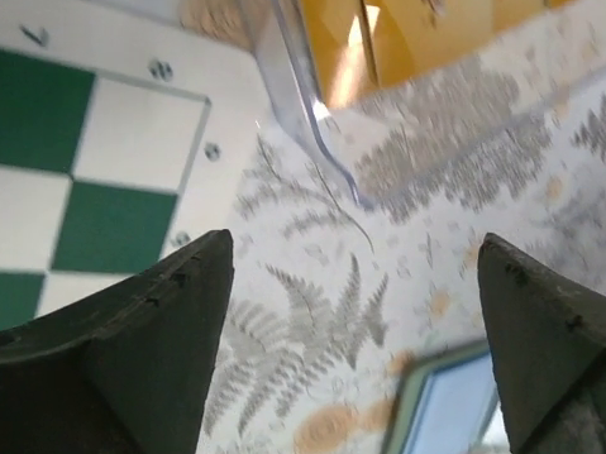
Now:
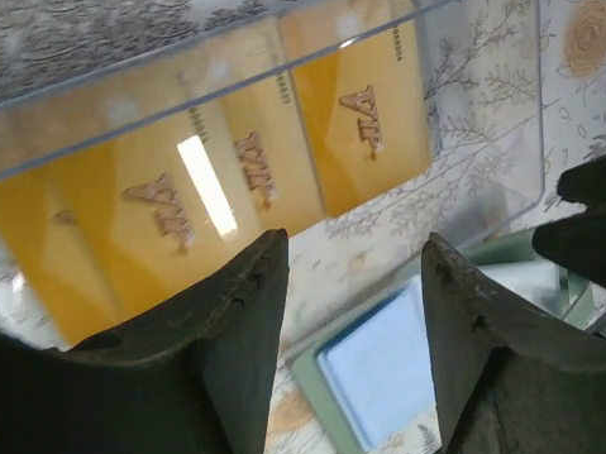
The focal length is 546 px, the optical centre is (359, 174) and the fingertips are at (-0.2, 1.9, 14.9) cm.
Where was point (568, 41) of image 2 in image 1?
out of view
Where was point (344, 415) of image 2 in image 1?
[410, 433]
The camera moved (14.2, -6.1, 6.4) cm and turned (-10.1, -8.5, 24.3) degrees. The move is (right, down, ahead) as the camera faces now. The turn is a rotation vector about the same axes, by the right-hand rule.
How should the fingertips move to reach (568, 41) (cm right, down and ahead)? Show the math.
In image 1: out of view, so can't triangulate
Estimated depth ≈ 29.4 cm
Right of the camera ≈ 11.4 cm
Down from the camera ≈ -7.2 cm
From the fingertips = (right, down, depth) - fingertips = (11.4, -7.2, 29.4) - (-0.2, 1.9, 14.9) = (11.6, -9.1, 14.5) cm
Between the fingers? no
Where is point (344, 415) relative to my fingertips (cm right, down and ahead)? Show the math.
In image 1: (410, 433)
Lens distortion: small
With the camera's turn undone = (410, 433) rotated by (10.1, 8.5, -24.3) degrees = (567, 274)
Parallax in x = 567 - 344 = 223 px
Pixels from centre = 567 - 359 = 208 px
Depth = (focal length · move right - pixels from centre · move ahead) / parallax = (546 · 14.2 - 208 · 6.4) / 223 = (7753.2 - 1331.2) / 223 = 6422 / 223 = 28.8 cm
Right of the camera = (x - centre x) · depth / focal length = (344 - 359) · 28.8 / 546 = -0.8 cm
Down from the camera = (y - centre y) · depth / focal length = (415 - 174) · 28.8 / 546 = 12.7 cm
From the fingertips = (right, down, depth) - fingertips = (-0.8, 12.7, 28.8) - (-0.2, 1.9, 14.9) = (-0.6, 10.8, 13.9) cm
Between the fingers? no
